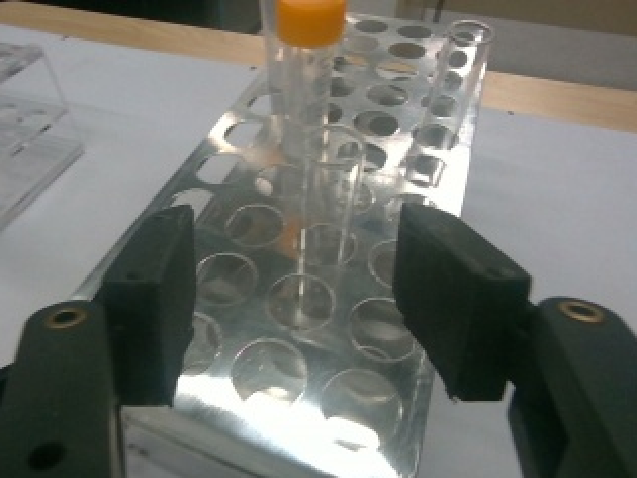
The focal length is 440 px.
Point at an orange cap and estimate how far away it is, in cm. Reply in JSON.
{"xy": [304, 35], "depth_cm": 12.7}
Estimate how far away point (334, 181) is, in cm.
15.7
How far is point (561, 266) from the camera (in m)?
0.223
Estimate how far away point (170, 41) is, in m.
0.459
